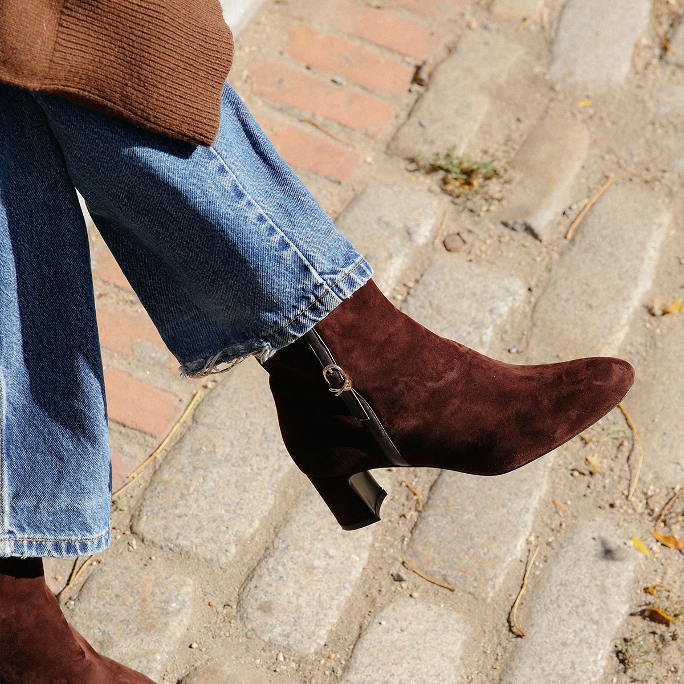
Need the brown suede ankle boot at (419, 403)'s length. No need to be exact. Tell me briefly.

Estimated 22 centimeters.

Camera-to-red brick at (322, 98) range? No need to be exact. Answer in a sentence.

I'd estimate 126 centimeters.

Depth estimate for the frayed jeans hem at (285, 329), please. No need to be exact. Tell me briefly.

Looks like 73 centimeters.

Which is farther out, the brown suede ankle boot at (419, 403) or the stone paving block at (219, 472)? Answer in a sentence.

It would be the stone paving block.

